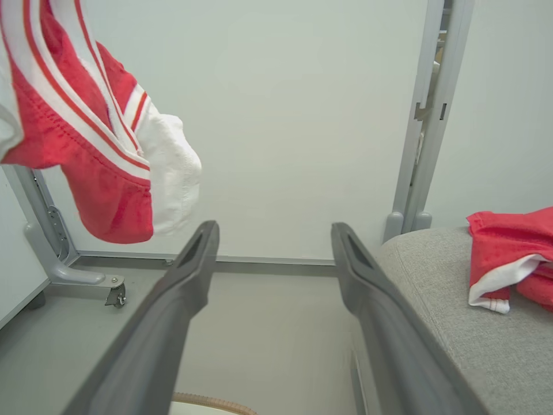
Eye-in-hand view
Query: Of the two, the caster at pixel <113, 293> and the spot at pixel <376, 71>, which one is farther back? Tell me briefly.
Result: The caster at pixel <113, 293> is the farther one.
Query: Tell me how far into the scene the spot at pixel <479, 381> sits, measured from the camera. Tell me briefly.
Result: Looks like 0.237 m.
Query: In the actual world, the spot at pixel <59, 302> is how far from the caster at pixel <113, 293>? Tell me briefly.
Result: Somewhere around 0.211 m.
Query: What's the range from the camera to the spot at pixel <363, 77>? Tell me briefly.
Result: Somewhere near 0.628 m.
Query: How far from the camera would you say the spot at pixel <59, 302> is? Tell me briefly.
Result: I'd say 0.802 m.
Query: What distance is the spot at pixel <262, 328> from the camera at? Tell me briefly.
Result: The spot at pixel <262, 328> sits about 0.711 m away.
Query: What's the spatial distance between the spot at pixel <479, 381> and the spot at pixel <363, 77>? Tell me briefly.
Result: The distance is about 0.584 m.
